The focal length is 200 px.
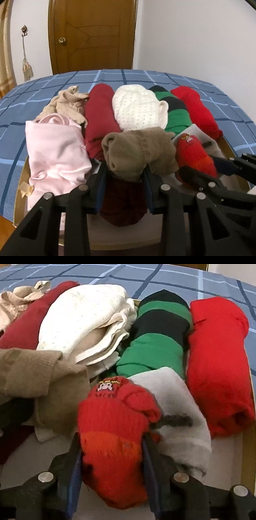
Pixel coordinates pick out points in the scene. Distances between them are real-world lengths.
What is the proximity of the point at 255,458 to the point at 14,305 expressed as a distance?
27.3 centimetres

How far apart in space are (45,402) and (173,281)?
36.4 centimetres

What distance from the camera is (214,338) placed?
0.512 feet

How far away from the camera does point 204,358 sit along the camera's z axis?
0.148 metres

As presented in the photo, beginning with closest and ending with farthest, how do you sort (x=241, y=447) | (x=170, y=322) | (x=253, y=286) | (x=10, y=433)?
(x=10, y=433) → (x=241, y=447) → (x=170, y=322) → (x=253, y=286)

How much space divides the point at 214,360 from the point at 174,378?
4.0 cm

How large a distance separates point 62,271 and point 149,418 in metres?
0.460

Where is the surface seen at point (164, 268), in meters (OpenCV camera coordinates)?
(0.095, -0.303, 0.429)

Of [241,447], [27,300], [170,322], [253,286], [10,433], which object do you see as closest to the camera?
[10,433]

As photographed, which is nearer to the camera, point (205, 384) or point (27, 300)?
point (205, 384)

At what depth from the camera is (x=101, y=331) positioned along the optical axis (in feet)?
0.491

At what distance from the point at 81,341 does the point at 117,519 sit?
12.5 centimetres

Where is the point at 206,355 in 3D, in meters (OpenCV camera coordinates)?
(0.062, -0.027, 0.148)

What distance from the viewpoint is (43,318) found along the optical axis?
169mm

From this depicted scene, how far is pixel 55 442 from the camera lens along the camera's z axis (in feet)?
0.480

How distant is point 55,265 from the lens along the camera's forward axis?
462mm

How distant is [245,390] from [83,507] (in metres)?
0.137

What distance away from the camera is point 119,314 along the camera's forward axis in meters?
0.151

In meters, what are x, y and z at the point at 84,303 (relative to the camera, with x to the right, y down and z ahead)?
(-0.035, -0.073, 0.151)

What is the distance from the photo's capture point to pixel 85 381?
0.137m

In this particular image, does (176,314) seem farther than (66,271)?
No

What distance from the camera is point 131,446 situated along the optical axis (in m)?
0.100
